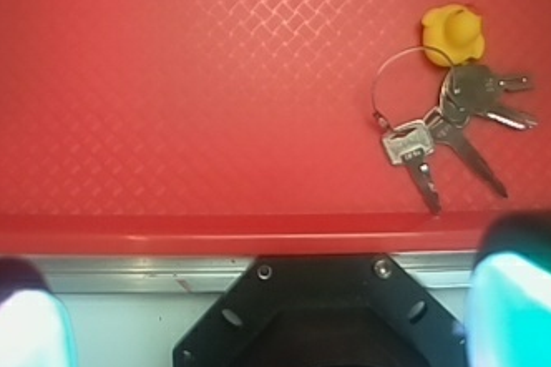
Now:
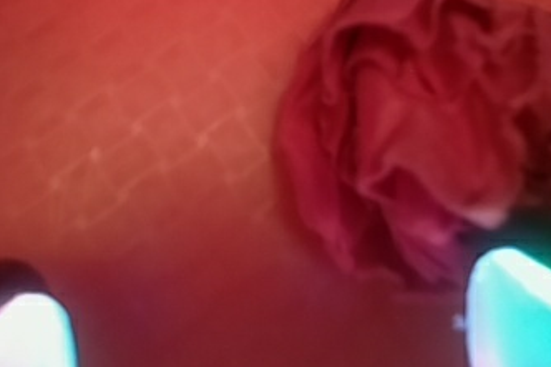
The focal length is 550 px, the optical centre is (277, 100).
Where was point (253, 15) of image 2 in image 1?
out of view
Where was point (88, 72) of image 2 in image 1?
out of view
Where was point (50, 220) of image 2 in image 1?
out of view
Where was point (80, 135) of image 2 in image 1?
out of view
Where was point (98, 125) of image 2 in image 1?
out of view
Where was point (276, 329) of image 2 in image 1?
out of view
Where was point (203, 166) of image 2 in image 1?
out of view
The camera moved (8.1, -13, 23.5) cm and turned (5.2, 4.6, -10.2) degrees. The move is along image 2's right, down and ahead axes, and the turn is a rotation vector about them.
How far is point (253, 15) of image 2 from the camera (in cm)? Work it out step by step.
In image 1: out of view, so can't triangulate
Depth ≈ 10.0 cm
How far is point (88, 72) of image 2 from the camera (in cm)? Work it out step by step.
In image 1: out of view, so can't triangulate
Depth ≈ 9.5 cm
